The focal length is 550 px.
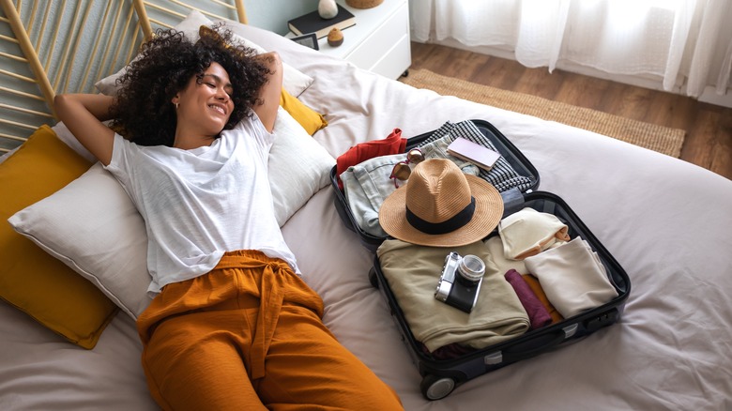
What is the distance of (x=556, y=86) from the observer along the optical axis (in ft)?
9.37

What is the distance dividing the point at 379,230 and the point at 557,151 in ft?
2.05

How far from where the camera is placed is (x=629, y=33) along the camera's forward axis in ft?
8.45

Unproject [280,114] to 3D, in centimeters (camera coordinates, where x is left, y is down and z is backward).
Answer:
(28, -30, -181)

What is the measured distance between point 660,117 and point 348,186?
68.3 inches

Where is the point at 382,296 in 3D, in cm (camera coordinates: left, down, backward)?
(-4, 23, -141)

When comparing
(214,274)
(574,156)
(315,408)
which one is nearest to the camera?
(315,408)

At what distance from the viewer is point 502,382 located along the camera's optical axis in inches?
47.3

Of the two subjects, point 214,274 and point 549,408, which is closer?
point 549,408

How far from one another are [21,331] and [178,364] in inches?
18.2

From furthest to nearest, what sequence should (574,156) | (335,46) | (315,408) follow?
(335,46), (574,156), (315,408)

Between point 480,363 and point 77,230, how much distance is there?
1.02 m

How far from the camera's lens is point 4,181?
1.47 m

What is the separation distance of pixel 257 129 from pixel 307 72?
20.1 inches

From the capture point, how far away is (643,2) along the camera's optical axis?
8.13 feet

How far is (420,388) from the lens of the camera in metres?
1.21

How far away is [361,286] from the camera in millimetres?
1443

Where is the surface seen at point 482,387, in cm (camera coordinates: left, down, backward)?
(-25, 40, -120)

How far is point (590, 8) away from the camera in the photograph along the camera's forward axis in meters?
2.63

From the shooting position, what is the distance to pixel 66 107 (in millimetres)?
1570

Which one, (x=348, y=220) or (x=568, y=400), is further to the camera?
(x=348, y=220)

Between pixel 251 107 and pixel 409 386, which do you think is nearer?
pixel 409 386

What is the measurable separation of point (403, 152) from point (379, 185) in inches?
7.7
